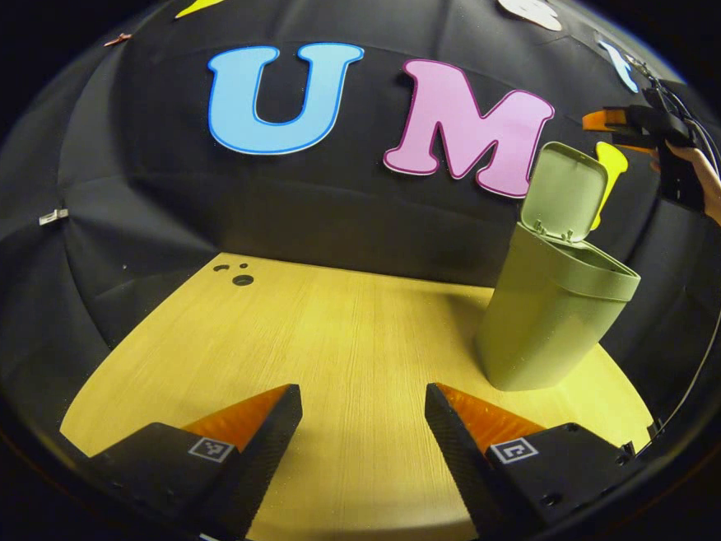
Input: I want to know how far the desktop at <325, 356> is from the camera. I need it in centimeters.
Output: approx. 43.6cm
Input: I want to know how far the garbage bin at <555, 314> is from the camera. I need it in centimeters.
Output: approx. 28.5cm
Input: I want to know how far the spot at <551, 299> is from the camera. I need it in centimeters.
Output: approx. 28.6cm
